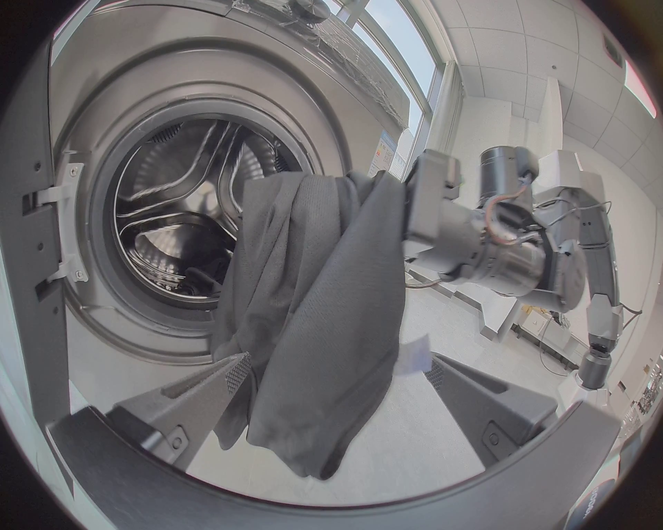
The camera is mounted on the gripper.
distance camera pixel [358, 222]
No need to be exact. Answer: 9 centimetres
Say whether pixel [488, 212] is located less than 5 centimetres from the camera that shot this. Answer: No
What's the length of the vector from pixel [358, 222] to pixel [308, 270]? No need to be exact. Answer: 4 centimetres
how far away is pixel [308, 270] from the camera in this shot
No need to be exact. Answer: 10 centimetres
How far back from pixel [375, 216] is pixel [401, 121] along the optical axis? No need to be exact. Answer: 20 centimetres
